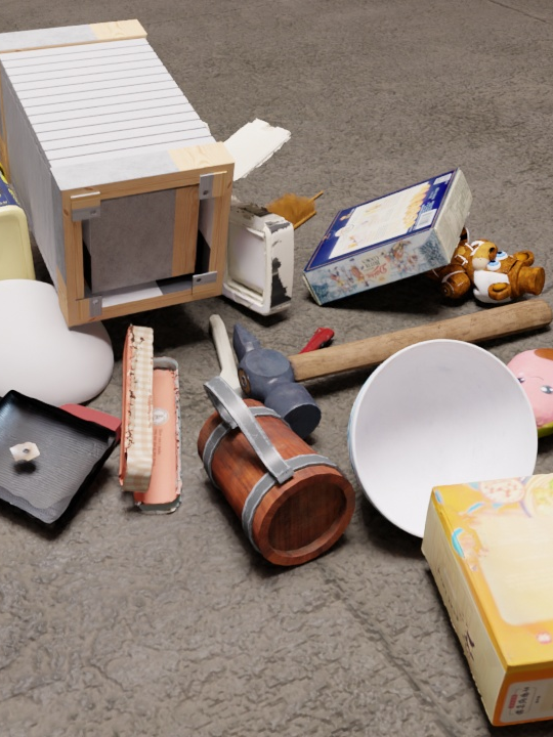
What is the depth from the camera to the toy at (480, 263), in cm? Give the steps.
Edge pixels: (429, 271), (545, 280)
Actual size across the line of sight ≈ 11.5 cm
Size in pixels = √((545 - 429)² + (280 - 271)²) = 116 px
Focal length ≈ 940 px
Distance from the camera = focal length × actual size / size in pixels = 940 × 11.5 / 116 = 93.2 cm
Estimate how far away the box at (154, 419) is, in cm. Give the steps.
Edge pixels: (150, 329), (149, 512)
Actual size across the line of sight ≈ 15.1 cm
Size in pixels = √((150 - 149)² + (512 - 329)²) = 183 px
Distance from the camera = focal length × actual size / size in pixels = 940 × 15.1 / 183 = 77.6 cm
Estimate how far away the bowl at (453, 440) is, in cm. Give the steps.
Edge pixels: (358, 480), (521, 386)
Actual size across the line of sight ≈ 14.2 cm
Size in pixels = √((521 - 358)² + (480 - 386)²) = 188 px
Distance from the camera = focal length × actual size / size in pixels = 940 × 14.2 / 188 = 71.0 cm
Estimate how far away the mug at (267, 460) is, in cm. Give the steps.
Edge pixels: (204, 385), (352, 518)
Actual size across the line of sight ≈ 14.3 cm
Size in pixels = √((352 - 204)² + (518 - 385)²) = 199 px
Distance from the camera = focal length × actual size / size in pixels = 940 × 14.3 / 199 = 67.5 cm
